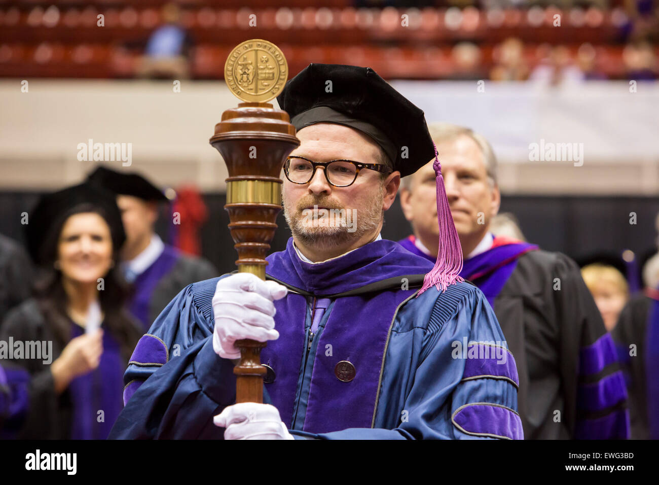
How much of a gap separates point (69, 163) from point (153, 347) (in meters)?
7.68

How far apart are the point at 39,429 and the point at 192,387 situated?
2.94 meters

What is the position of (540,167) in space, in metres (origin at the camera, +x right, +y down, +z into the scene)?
(2.34, -0.84, 9.40)

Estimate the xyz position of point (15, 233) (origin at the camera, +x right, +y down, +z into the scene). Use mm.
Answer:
(-3387, -96, 9109)

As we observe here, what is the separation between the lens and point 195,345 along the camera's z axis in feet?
7.03

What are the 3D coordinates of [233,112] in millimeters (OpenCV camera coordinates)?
(-221, -300, 1957)

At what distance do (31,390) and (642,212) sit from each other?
269 inches

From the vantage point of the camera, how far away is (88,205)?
5172mm

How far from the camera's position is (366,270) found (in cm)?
245

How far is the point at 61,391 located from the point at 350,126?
3080 millimetres

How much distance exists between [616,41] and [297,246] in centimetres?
1006

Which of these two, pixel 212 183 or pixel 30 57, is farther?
pixel 30 57

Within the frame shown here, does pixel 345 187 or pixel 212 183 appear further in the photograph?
pixel 212 183

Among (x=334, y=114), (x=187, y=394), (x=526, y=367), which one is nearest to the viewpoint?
(x=187, y=394)

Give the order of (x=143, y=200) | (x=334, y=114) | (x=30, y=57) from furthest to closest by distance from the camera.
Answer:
(x=30, y=57) > (x=143, y=200) > (x=334, y=114)

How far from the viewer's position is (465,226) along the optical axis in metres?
3.50

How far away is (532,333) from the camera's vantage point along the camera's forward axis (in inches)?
143

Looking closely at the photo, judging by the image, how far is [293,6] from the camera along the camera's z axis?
12016 millimetres

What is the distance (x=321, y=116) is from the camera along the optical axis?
2.43 meters

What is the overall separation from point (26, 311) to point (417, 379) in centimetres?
357

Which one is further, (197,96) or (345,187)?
(197,96)

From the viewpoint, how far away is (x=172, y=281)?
6164 millimetres

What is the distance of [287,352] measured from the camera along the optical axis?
7.71ft
